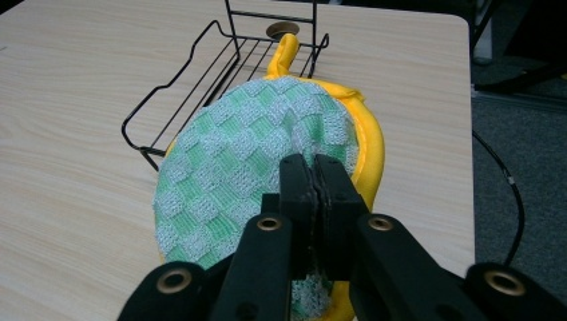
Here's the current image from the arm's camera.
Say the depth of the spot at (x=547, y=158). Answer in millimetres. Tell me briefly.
The spot at (x=547, y=158) appears at a camera distance of 968mm.
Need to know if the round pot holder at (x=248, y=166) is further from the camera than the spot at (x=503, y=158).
No
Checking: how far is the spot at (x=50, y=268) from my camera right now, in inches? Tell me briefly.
The spot at (x=50, y=268) is at a depth of 9.8in.
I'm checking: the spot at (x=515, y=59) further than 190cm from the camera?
No
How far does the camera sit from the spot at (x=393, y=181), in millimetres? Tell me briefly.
Looking through the camera, the spot at (x=393, y=181) is about 266mm away.
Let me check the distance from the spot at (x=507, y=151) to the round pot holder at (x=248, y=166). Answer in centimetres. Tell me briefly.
The 3D distance between the spot at (x=507, y=151) and the round pot holder at (x=248, y=166) comes to 118.3cm.
